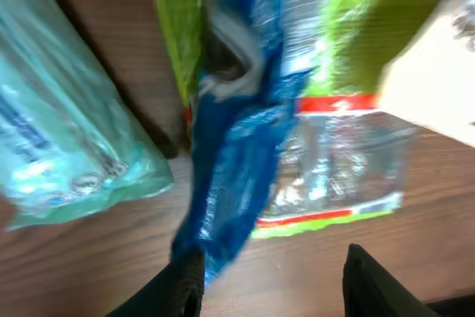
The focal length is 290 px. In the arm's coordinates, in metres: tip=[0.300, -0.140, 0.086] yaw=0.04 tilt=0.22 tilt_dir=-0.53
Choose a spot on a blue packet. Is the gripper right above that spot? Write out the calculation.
Blue packet: pixel (238, 176)
Where the gripper would land: (239, 131)
Error right in the image ≈ -0.006 m
Error up in the image ≈ 0.013 m, ignoring height (the point only appears below the landing spot because of the viewpoint)
Image right, in the arm's axes = (cos(yaw), sin(yaw)) = (cos(0.04), sin(0.04)) = (0.999, 0.040)
Image up, in the arm's axes = (-sin(yaw), cos(yaw)) = (-0.040, 0.999)
Move = error right * image right + error up * image up = -0.006 * (0.999, 0.040) + 0.013 * (-0.040, 0.999) = (-0.007, 0.013) m
New position = tip + move = (0.300, -0.140) + (-0.007, 0.013) = (0.293, -0.127) m
Length of the move = sqrt((-0.007)^2 + 0.013^2) = 0.015 m
Lined up (within 0.02 m)? 0.015 < 0.02, so yes
